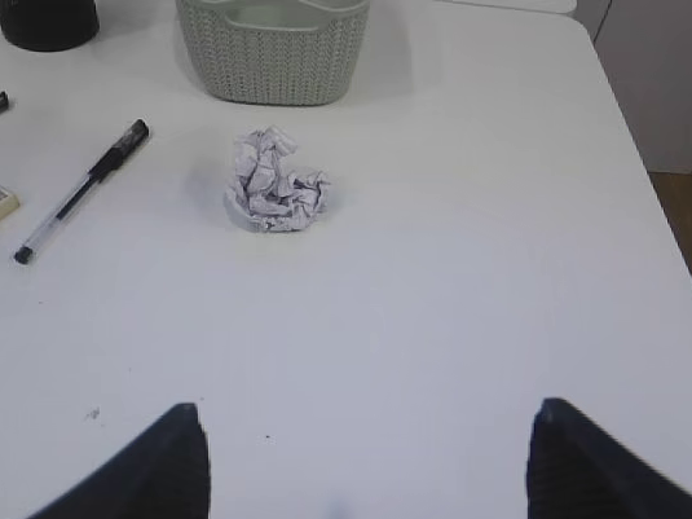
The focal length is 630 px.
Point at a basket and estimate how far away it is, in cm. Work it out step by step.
Position in the image: (276, 52)
Opposite edges: (189, 53), (358, 53)
Apparent size = 358 - 189 = 169 px
True size: about 13.2 cm
Distance from the camera = focal length * true size / apparent size = 630 * 13.2 / 169 = 49.2 cm
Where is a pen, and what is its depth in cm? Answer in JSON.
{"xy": [132, 139], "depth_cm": 47.7}
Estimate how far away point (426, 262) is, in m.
0.441
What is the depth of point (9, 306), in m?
0.383
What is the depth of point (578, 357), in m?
0.404
